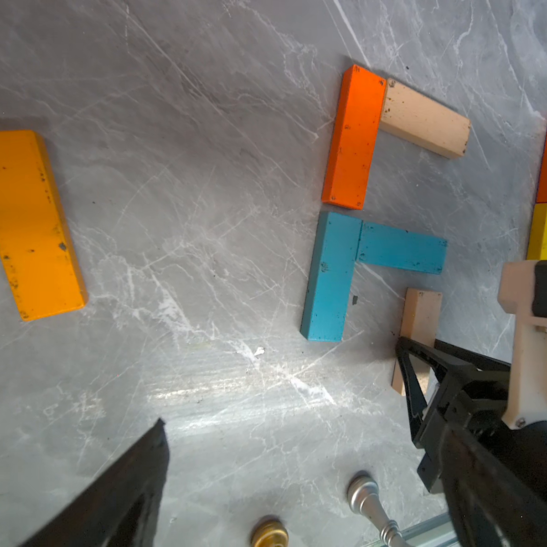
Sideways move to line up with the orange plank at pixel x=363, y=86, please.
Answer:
Right 4.0 cm
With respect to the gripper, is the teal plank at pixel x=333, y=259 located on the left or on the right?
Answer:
Right
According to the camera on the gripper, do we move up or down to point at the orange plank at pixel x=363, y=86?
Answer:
Up
